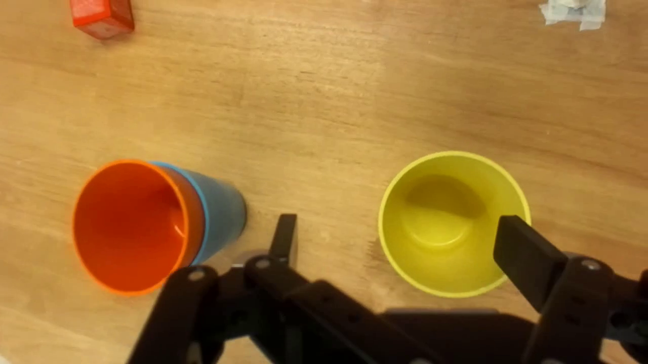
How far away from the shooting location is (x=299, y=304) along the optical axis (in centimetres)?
8.9

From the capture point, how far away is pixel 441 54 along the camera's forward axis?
278 mm

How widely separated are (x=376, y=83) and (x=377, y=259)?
13.7 cm

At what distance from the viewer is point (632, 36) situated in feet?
0.834

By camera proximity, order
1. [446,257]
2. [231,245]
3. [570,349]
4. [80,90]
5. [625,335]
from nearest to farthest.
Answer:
[570,349] < [625,335] < [446,257] < [231,245] < [80,90]

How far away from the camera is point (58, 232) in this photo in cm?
34.3

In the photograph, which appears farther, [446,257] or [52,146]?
[52,146]

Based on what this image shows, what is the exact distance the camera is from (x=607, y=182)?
0.843 feet

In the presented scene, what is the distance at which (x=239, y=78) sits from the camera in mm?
309

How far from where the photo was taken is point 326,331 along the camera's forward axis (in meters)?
0.082

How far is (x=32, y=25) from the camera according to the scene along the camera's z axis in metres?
0.349

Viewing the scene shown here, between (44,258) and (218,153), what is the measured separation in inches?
7.82

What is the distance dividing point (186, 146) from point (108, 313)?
16.7 cm

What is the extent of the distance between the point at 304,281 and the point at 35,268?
36.5 cm

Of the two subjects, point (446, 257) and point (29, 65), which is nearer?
point (446, 257)

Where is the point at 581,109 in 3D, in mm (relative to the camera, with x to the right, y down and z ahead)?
(179, -52, 260)

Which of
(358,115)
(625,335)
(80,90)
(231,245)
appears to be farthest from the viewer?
(80,90)

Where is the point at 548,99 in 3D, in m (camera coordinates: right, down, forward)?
(0.158, -0.060, 0.264)

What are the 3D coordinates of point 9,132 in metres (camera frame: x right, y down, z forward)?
(-0.301, -0.049, 0.354)

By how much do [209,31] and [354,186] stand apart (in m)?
0.180

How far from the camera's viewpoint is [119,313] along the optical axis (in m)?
0.330

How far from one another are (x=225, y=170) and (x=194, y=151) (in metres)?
0.033

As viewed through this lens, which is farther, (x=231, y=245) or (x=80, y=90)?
(x=80, y=90)
